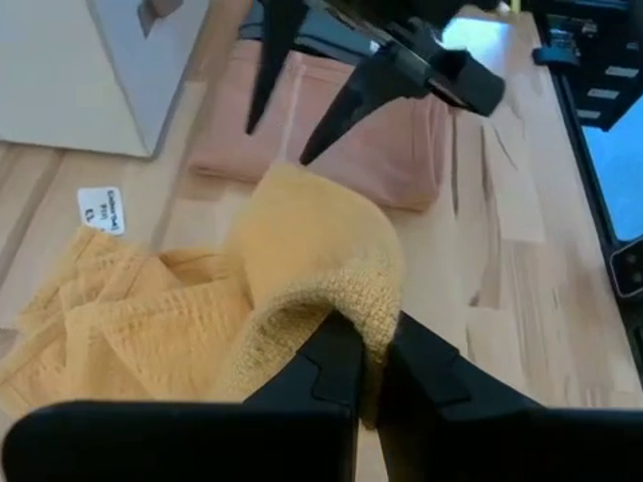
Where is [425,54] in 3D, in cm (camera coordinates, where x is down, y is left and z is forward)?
(-10.0, -5.6, 23.4)

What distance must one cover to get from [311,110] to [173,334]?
26.8 cm

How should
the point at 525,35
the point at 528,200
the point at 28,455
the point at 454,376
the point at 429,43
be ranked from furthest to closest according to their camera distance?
the point at 525,35, the point at 528,200, the point at 429,43, the point at 454,376, the point at 28,455

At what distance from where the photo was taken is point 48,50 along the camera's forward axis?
0.997 feet

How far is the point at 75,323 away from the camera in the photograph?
0.299m

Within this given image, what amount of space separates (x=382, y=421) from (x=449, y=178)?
386mm

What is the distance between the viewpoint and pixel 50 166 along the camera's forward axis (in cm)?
40.6

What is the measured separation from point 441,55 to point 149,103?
271mm

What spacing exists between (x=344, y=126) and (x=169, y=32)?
274 mm

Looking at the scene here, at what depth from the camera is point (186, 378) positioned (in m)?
0.273

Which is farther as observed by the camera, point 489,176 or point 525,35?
point 525,35

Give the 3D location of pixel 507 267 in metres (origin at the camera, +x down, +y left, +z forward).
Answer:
(0.024, -0.167, 0.394)

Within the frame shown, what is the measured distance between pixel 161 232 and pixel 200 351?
0.143m

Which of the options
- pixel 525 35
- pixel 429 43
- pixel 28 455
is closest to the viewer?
pixel 28 455

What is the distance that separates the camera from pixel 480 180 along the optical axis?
0.444 metres

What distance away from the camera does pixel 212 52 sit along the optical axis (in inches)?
19.96

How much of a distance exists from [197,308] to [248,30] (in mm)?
353

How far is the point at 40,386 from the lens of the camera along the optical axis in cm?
29.3

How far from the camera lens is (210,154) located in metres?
0.407

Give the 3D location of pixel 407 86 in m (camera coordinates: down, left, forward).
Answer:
(-0.082, -0.046, 0.231)

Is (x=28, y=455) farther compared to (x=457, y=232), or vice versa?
(x=457, y=232)

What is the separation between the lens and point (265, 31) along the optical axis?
0.712 ft

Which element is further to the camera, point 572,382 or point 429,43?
point 572,382
